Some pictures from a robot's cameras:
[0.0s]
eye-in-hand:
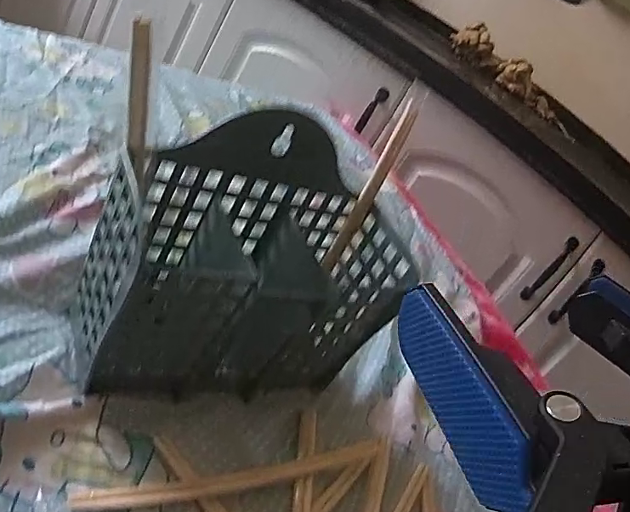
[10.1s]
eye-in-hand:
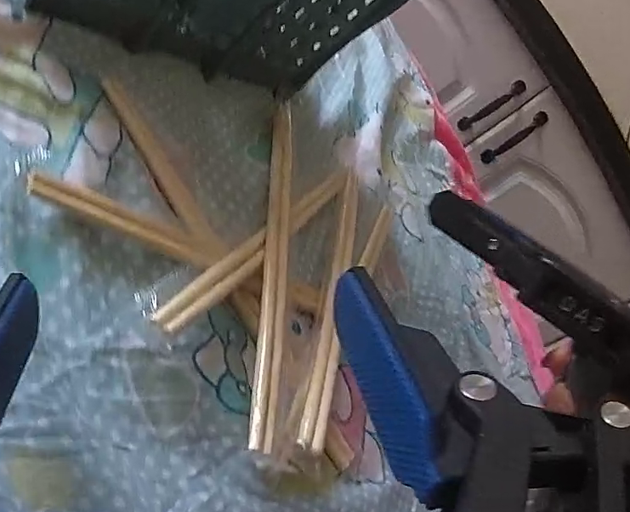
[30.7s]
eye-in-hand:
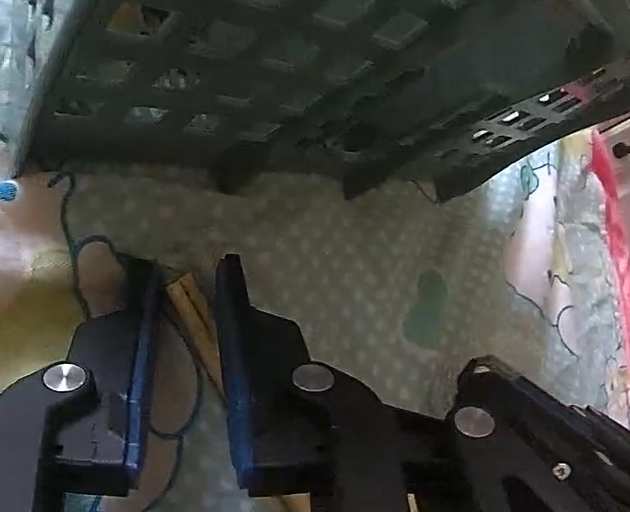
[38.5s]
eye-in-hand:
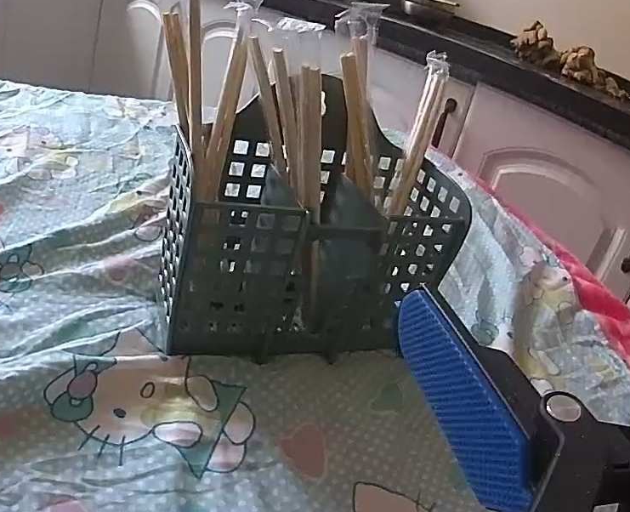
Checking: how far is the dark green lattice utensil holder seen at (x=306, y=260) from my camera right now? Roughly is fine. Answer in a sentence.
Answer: The camera is 12 inches from the dark green lattice utensil holder seen at (x=306, y=260).
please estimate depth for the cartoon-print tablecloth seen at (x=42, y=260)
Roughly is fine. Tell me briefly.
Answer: Depth: 13 inches.
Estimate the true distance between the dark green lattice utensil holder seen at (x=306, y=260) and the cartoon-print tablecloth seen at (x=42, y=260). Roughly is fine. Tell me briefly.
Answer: Around 7 inches.
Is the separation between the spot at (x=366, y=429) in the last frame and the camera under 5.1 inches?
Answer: No.
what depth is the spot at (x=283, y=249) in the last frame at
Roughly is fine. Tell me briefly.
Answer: Looks like 11 inches.
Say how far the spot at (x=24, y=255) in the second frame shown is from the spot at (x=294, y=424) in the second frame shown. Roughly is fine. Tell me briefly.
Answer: Somewhere around 4 inches.
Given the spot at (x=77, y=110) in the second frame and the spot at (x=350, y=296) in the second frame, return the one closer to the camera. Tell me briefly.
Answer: The spot at (x=350, y=296) in the second frame, it seems.
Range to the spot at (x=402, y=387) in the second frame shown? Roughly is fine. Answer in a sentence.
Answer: It's roughly 4 inches from the lens.
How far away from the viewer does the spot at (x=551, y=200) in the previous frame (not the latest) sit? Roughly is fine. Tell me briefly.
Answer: Roughly 11 inches from the viewpoint.
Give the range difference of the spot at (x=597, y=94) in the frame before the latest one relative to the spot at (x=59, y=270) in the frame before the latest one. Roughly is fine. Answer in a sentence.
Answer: It's 2 inches farther away.
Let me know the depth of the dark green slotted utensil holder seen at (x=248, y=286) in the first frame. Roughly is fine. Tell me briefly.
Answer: 10 inches from the camera.
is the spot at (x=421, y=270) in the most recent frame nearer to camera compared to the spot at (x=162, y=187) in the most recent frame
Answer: Yes.
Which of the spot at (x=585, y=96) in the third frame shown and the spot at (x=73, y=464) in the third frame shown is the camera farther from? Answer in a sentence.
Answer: The spot at (x=585, y=96) in the third frame shown lies farther out.
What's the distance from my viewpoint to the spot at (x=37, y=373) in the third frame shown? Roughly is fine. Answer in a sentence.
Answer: The spot at (x=37, y=373) in the third frame shown sits about 3 inches away.
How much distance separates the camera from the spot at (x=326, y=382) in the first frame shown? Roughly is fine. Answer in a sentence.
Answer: The spot at (x=326, y=382) in the first frame shown sits about 14 inches away.
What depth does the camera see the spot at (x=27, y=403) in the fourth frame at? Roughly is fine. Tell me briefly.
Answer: 9 inches, roughly.
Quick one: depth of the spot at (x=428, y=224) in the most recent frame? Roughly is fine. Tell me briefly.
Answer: Approximately 12 inches.
